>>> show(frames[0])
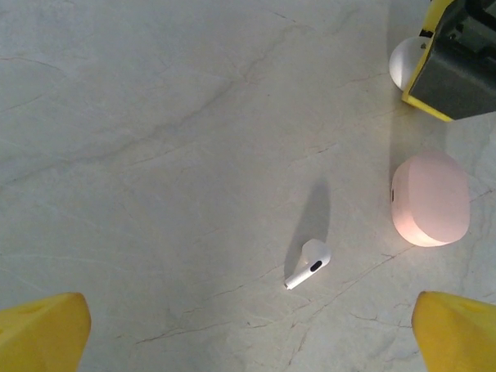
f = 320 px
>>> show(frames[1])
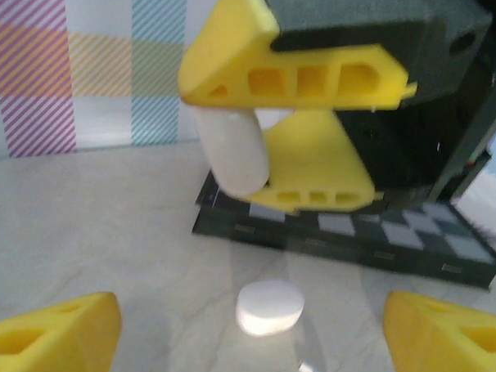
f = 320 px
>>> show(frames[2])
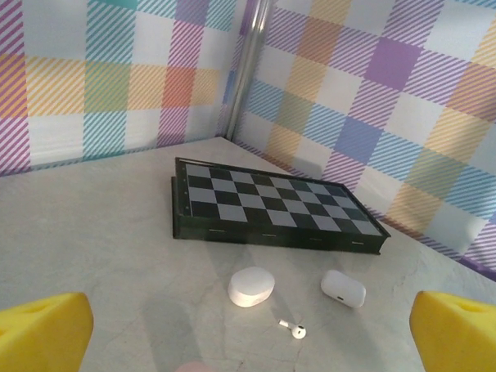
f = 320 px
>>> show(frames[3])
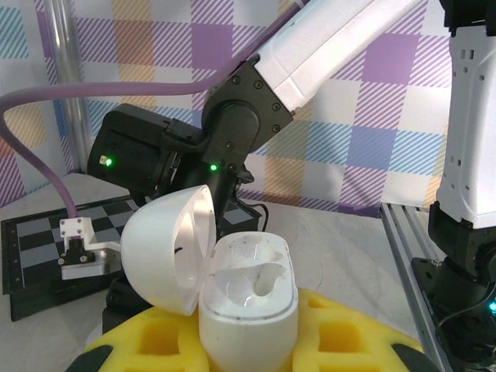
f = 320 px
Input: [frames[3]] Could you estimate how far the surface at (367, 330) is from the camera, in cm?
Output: 6.4 cm.
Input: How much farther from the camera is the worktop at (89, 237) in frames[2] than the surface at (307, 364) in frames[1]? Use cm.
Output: 15.5 cm.
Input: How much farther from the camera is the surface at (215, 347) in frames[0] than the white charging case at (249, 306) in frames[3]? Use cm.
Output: 10.7 cm.
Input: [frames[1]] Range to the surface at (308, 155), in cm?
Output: 14.0 cm.
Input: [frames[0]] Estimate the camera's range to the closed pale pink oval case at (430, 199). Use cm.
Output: 18.7 cm.
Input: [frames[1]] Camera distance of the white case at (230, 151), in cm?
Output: 10.3 cm.
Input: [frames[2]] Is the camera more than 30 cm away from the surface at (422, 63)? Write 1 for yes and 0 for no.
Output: 1
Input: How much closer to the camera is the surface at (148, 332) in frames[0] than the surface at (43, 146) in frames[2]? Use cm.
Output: 35.3 cm.
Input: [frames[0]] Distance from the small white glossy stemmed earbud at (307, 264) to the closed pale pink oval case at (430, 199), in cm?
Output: 8.3 cm.
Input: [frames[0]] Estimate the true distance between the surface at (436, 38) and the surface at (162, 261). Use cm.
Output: 19.4 cm.
